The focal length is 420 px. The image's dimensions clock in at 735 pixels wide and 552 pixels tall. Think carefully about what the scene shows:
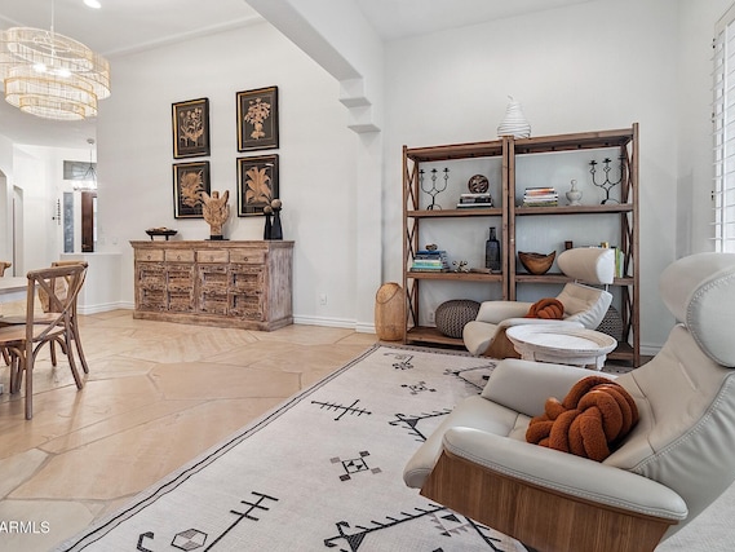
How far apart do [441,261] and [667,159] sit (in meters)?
2.16

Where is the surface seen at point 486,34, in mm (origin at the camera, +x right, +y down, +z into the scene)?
(1208, -2456, 4253)

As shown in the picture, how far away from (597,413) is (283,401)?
1973 mm

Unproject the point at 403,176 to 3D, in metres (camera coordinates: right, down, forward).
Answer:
(0.35, -0.95, 4.01)

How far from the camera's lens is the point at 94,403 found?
2.64 meters

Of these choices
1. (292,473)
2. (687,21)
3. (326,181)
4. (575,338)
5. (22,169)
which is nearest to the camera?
(292,473)

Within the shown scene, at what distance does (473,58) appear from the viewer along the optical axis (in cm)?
431

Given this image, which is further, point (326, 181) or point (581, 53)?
point (326, 181)

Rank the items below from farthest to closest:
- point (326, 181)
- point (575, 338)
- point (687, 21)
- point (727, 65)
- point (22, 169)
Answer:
1. point (22, 169)
2. point (326, 181)
3. point (687, 21)
4. point (727, 65)
5. point (575, 338)

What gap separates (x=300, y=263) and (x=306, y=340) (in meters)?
1.19

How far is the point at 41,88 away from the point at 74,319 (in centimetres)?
249

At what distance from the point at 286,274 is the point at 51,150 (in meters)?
8.64

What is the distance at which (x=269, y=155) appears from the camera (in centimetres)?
519

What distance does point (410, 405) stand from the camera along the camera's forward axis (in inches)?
101

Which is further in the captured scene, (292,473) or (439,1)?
(439,1)

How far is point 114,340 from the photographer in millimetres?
4324

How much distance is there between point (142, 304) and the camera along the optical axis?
544 cm

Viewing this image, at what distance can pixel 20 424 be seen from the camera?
2.33m

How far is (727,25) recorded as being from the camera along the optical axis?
2.81 m

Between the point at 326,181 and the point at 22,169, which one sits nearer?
the point at 326,181

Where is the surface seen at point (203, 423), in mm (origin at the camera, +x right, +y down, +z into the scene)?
(-919, 825, 2355)

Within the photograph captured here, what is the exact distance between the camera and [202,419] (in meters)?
2.41

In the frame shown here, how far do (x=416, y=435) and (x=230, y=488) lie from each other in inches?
36.9
